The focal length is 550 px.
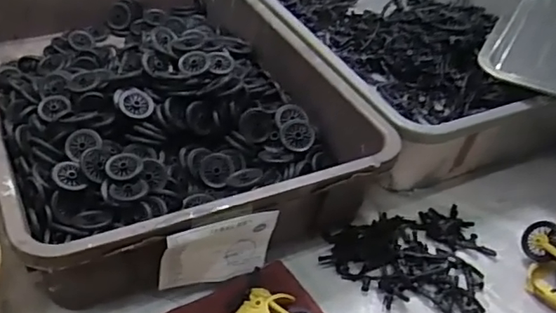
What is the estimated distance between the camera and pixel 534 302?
538 mm

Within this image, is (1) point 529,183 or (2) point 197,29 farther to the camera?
(2) point 197,29

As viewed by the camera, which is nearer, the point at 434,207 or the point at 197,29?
the point at 434,207

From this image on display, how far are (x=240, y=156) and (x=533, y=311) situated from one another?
1.034ft

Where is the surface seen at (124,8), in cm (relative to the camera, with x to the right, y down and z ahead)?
(-22.9, -21.7, 81.9)

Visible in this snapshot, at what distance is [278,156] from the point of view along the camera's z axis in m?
0.603

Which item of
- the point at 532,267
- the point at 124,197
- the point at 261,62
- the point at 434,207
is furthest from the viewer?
the point at 261,62

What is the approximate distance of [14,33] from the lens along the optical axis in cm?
77.7

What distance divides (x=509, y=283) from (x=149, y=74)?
1.385ft

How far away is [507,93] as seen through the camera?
0.762 m

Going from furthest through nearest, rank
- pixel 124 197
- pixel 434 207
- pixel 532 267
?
pixel 434 207, pixel 532 267, pixel 124 197

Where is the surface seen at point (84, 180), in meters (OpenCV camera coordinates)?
(-0.190, 0.023, 0.524)

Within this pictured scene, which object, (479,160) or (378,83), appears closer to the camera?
(479,160)

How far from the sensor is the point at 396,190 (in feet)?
2.064

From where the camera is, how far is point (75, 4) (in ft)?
2.641

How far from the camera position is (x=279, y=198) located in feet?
1.571

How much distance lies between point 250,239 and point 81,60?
0.364 m

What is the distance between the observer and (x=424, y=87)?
2.542 ft

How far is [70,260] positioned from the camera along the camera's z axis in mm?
401

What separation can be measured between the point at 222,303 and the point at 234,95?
23.7cm

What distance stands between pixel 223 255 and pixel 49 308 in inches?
6.66

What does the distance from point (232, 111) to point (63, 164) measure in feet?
0.618

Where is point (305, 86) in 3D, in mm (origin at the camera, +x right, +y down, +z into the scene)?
(27, -78, 651)
